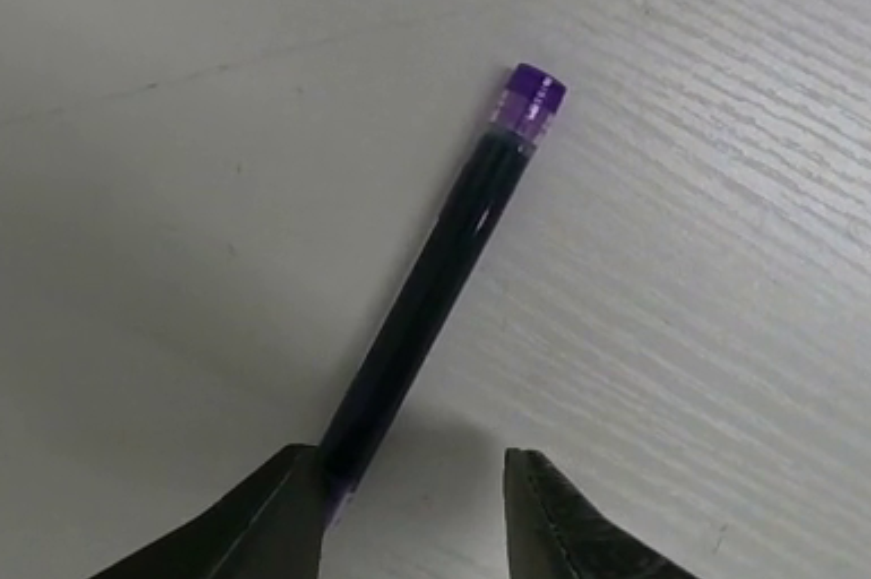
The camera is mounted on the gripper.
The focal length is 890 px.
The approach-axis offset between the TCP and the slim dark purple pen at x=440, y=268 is 3 cm.
